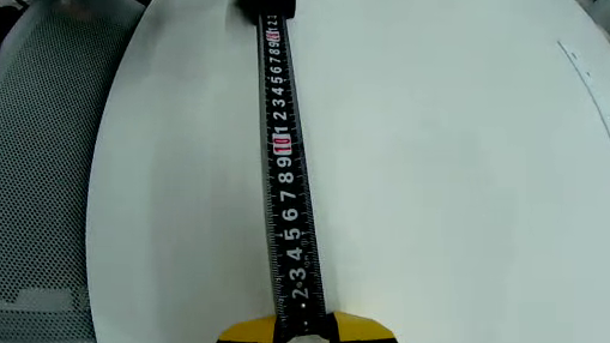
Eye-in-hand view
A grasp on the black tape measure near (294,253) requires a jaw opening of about 2.1 centimetres.
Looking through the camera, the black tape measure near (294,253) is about 11.7 centimetres away.
